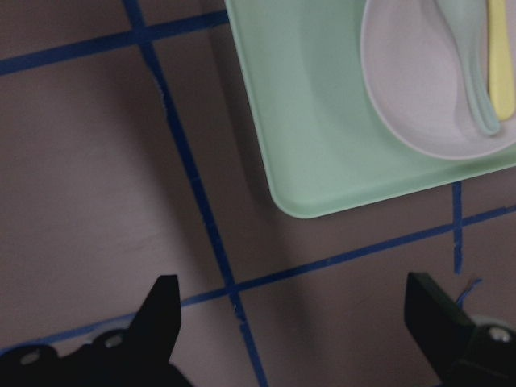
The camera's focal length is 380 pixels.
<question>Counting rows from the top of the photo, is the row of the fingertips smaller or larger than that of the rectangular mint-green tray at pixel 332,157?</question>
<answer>Larger</answer>
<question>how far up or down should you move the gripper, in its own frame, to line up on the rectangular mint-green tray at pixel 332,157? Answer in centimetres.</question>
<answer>Up: 3.2 cm</answer>
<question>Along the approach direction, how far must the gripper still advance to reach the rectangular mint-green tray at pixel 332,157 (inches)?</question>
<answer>7.3 in</answer>
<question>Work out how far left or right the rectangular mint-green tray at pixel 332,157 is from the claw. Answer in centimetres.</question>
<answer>Right: 4.5 cm</answer>
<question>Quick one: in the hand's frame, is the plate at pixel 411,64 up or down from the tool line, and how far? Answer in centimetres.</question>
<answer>Up: 11.1 cm</answer>
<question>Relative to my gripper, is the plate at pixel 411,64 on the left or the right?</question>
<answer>Right</answer>
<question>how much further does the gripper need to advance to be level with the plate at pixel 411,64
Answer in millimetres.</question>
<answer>184 mm</answer>
